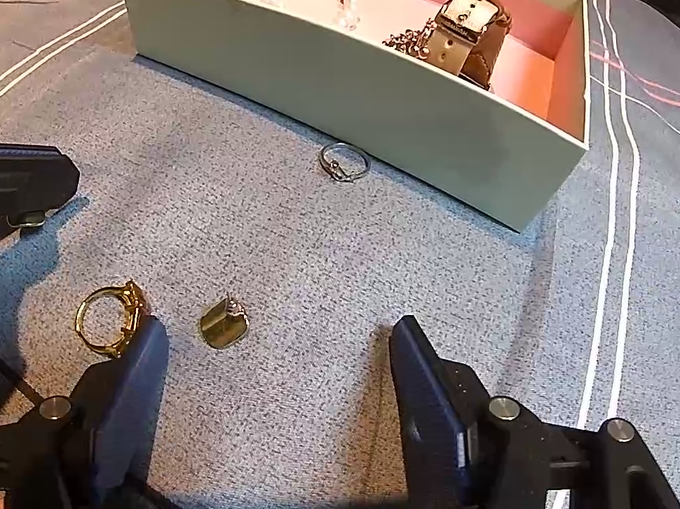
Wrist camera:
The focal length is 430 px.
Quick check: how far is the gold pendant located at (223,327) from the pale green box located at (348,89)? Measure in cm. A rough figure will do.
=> 9
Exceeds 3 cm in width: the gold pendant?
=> no
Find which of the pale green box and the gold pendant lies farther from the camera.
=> pale green box
